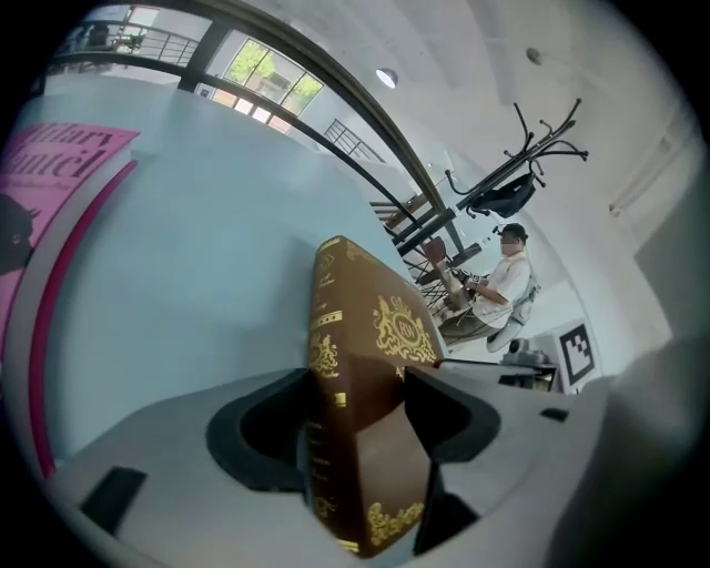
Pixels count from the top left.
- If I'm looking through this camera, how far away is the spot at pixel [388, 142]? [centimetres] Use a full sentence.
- The spot at pixel [388, 142] lies at roughly 59.4 cm from the camera.
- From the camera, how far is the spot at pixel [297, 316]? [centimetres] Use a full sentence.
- The distance from the camera to the spot at pixel [297, 316] is 13.6 cm.
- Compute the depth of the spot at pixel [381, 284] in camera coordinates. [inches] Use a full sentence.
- The camera is separated from the spot at pixel [381, 284] by 5.2 in.
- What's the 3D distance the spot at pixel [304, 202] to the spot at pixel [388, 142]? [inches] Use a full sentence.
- The actual distance between the spot at pixel [304, 202] and the spot at pixel [388, 142] is close to 25.2 in.
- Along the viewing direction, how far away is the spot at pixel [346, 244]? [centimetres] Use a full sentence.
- In camera coordinates, the spot at pixel [346, 244] has a depth of 13.0 cm.
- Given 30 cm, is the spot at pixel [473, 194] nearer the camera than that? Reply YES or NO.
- NO
